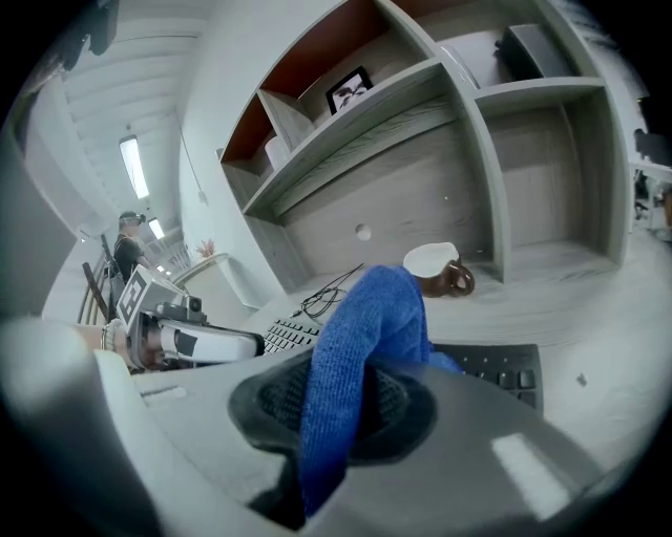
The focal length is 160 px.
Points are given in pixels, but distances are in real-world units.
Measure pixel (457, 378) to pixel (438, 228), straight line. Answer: 358 millimetres or so.
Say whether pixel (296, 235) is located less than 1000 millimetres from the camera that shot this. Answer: Yes.
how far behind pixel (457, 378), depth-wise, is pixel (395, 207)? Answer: Pixel (395, 207) is 307 millimetres farther back.
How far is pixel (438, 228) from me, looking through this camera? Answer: Somewhere near 325 millimetres.
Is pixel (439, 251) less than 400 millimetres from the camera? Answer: Yes.
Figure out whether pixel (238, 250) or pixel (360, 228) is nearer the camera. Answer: Going with pixel (360, 228).
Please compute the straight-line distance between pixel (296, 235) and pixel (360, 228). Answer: It's about 274 millimetres.
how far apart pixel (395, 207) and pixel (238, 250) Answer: approx 1211 millimetres
